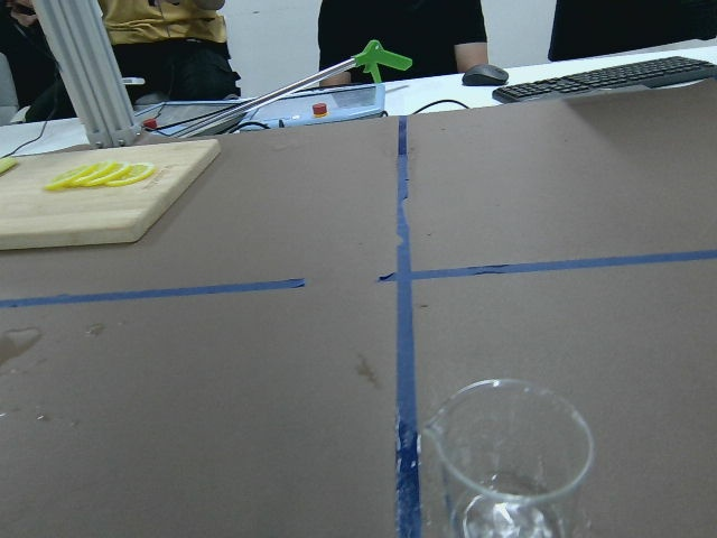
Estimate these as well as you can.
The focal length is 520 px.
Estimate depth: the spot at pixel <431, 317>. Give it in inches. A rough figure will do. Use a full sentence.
The spot at pixel <431, 317> is at a depth of 13 inches.
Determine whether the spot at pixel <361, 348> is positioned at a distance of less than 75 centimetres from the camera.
yes
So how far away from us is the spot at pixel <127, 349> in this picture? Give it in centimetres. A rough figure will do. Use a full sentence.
Seen from the camera, the spot at pixel <127, 349> lies at a depth of 33 centimetres.
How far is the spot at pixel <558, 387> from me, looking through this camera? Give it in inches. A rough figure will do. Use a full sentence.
Looking through the camera, the spot at pixel <558, 387> is about 10 inches away.
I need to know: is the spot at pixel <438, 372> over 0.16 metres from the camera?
yes
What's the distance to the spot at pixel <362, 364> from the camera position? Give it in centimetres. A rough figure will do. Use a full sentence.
In this image, the depth of the spot at pixel <362, 364> is roughly 29 centimetres.
